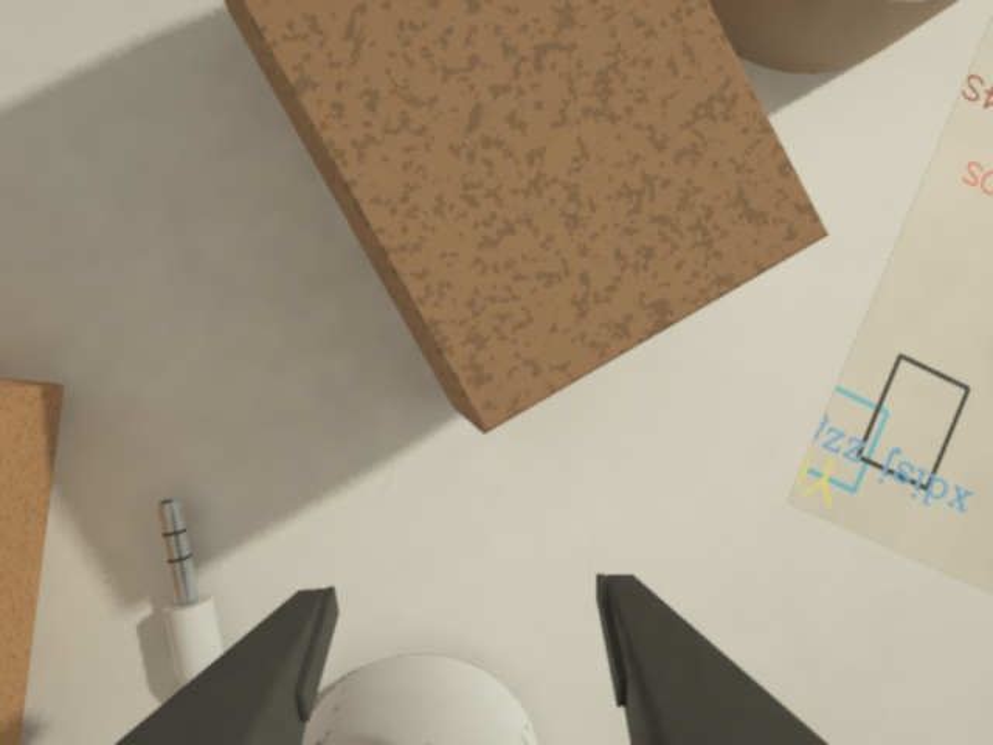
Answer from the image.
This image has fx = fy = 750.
1. Along the gripper's pointing direction, how far is the fingertip plane from the box near 536,173?
28 millimeters
2. Along the gripper's pointing direction, how far is the fingertip plane from the plug near 188,604?
54 millimeters
3. Along the gripper's pointing direction, how far is the fingertip plane from the spot at pixel 851,76?
144 millimeters
4. Along the gripper's pointing direction, how far is the fingertip plane from the spot at pixel 388,306?
100 millimeters
